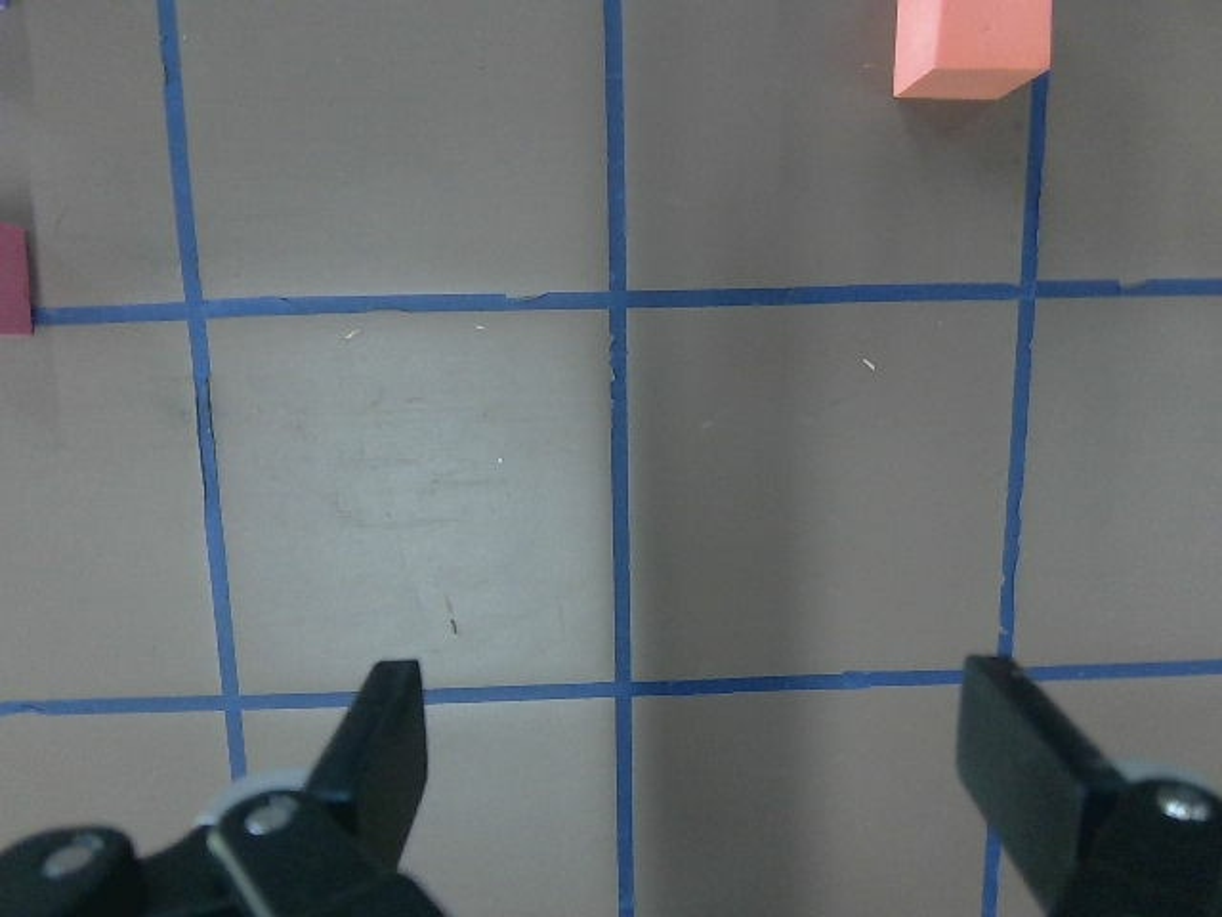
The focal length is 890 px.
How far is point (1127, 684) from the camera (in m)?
0.57
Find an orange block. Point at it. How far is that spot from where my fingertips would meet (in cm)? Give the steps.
Where the fingertips would meet: at (690, 672), depth: about 15.9 cm
Orange block: at (961, 48), depth: about 44.1 cm
Forward = object depth - fingertip depth = 44.1 - 15.9 = 28.2 cm
Right of the fingertips: about 15.4 cm
Down from the fingertips: about -24.0 cm
Distance = sqrt(forward^2 + right^2 + down^2) = sqrt(28.2^2 + 15.4^2 + (-24.0)^2) = 40.1 cm
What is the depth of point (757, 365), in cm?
52.7
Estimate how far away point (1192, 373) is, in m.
0.54
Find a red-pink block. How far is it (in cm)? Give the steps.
Pixel: (14, 258)
Edge pixels: (16, 226), (16, 333)
Span in pixels = 333 - 226 = 107 px
Physical span: about 5.9 cm
Depth = focal length * physical span / span in pixels = 890 * 5.9 / 107 = 49.1 cm
